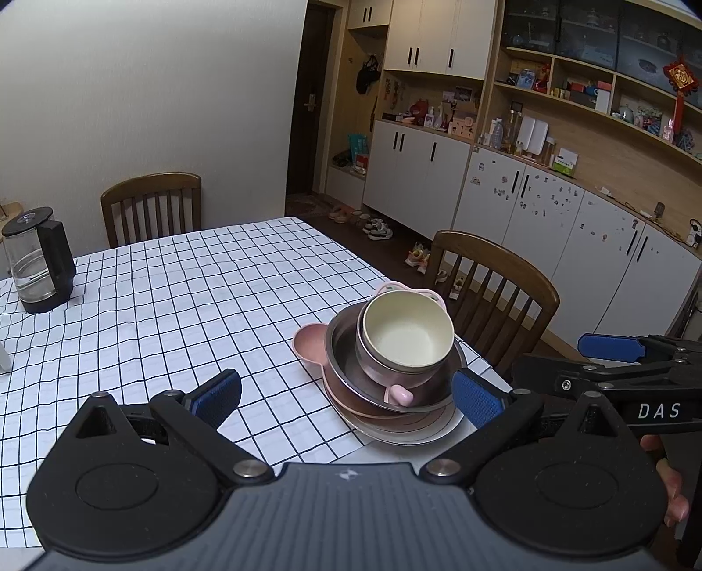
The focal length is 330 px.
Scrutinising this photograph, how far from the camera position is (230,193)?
144.3 cm

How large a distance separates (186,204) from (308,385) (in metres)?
1.209

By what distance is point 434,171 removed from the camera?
7.463 feet

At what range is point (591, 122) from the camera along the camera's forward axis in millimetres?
1469

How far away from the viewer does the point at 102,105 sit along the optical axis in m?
0.856

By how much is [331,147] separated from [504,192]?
1.983 m

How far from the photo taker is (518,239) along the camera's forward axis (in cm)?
188.5

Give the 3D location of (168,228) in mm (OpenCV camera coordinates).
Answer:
(-817, -295, 1317)

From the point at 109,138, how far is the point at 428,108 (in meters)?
2.488

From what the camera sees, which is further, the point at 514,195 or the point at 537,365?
the point at 514,195

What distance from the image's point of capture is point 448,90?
89.91 inches

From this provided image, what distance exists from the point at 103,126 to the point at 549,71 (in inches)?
95.88

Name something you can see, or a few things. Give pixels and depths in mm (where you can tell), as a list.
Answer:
- cream-lined pink bowl (405, 336): 421 mm
- steel bowl (346, 356): 401 mm
- checked tablecloth (175, 299): 564 mm
- pale plate (420, 432): 373 mm
- glass kettle (37, 259)
- pink bear-eared plate (309, 343): 458 mm

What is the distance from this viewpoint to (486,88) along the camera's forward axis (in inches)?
68.94

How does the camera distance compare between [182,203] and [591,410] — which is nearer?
[591,410]

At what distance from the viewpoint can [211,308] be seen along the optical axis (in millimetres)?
560

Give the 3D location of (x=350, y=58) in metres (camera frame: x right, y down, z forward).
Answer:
(0.025, -2.386, 2.733)

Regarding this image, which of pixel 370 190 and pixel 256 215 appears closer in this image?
pixel 256 215
